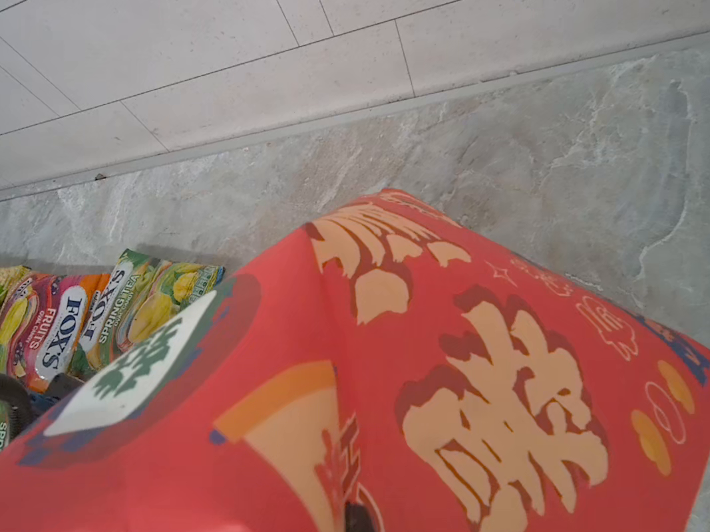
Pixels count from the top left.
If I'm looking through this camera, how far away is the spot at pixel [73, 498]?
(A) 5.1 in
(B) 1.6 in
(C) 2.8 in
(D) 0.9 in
C
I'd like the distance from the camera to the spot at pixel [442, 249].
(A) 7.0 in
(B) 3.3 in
A
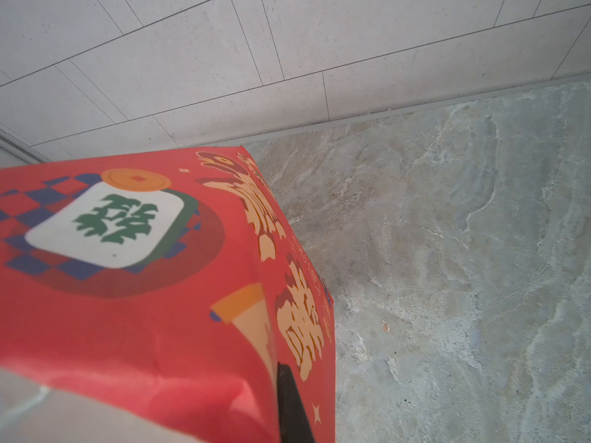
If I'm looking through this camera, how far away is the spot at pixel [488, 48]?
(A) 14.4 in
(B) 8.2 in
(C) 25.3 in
A
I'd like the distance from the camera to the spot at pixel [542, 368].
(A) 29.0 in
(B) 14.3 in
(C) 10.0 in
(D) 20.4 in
C
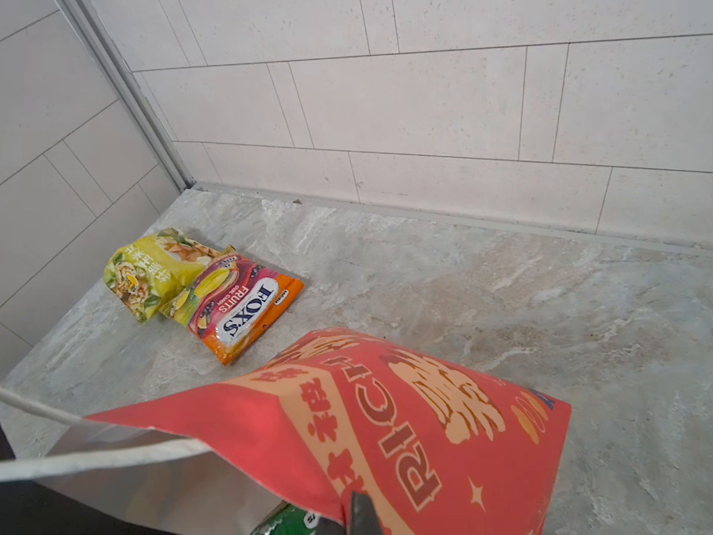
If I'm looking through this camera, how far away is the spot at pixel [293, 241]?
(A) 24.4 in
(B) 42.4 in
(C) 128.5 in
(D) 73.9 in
A
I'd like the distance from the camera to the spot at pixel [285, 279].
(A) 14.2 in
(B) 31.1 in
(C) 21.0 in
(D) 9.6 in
C
